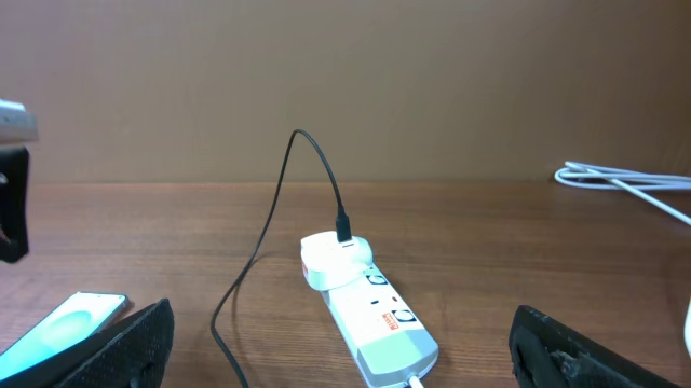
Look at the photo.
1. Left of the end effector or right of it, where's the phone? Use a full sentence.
For alignment with the phone, the direction of travel is left.
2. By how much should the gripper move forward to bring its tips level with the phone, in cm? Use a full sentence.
Counting only the direction the gripper points, the phone is ahead of the jaw tips by 19.8 centimeters.
